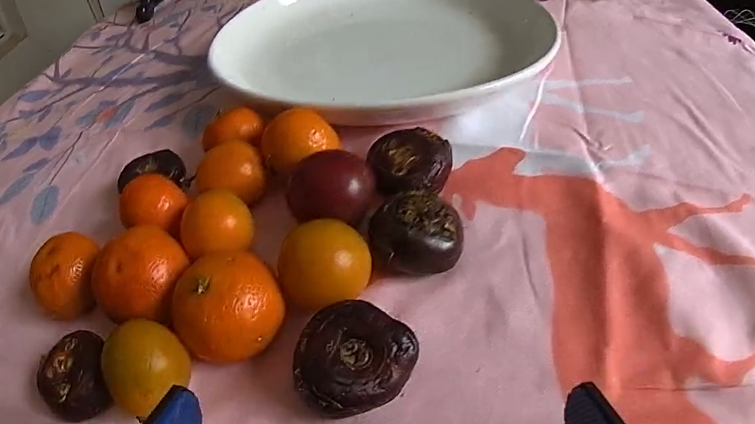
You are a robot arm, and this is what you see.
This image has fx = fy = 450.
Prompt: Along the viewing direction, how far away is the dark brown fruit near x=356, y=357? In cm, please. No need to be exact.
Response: 15 cm.

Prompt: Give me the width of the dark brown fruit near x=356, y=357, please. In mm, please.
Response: 39 mm.

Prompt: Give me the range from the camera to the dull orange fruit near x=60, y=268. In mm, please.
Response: 169 mm.

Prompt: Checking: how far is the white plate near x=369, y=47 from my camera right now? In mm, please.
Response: 312 mm.

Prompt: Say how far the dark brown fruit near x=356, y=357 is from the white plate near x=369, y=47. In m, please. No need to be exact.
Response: 0.25 m.

